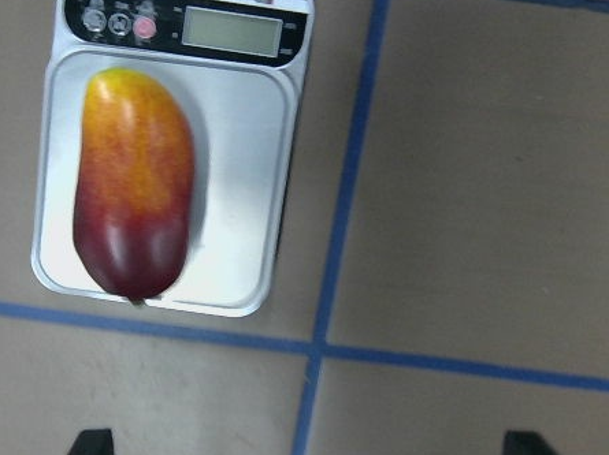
Q: Which way does the small digital scale at <221, 33> have to go in the picture to reach the mango at <133, 200>? Up or down?
A: down
Q: Is the width of the mango at <133, 200> smaller than 6 inches? Return a boolean.
A: true
Q: which direction does the mango at <133, 200> have to move sideways to be centered in the pic?
A: right
